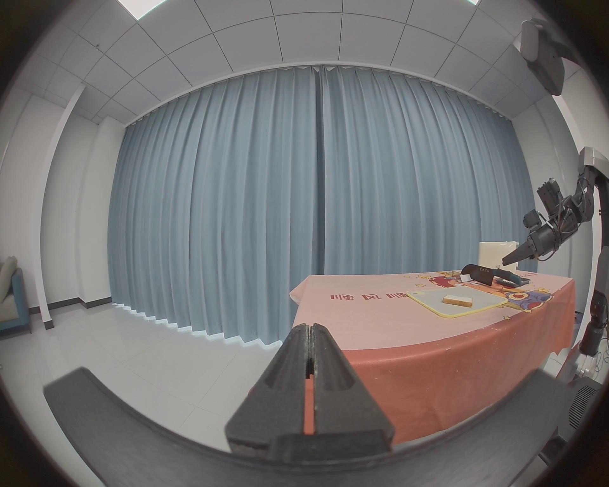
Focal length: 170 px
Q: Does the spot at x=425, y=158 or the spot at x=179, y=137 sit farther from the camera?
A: spot at x=179, y=137
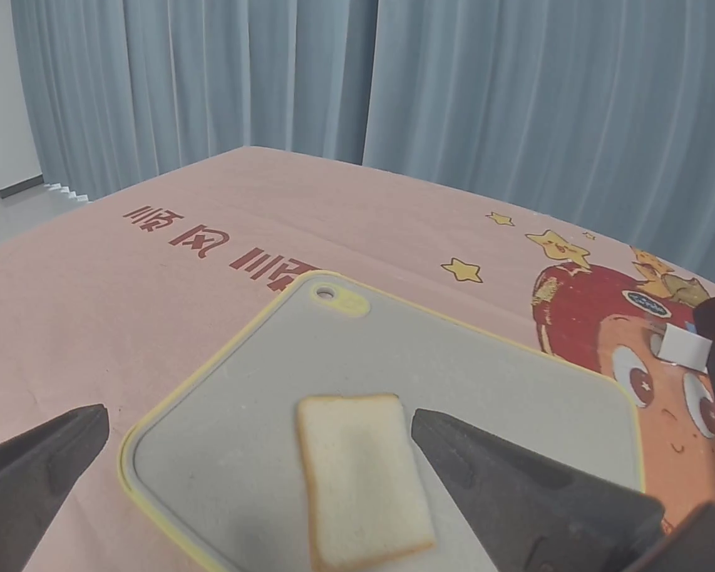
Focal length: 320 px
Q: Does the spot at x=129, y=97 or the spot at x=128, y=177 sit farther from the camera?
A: spot at x=128, y=177
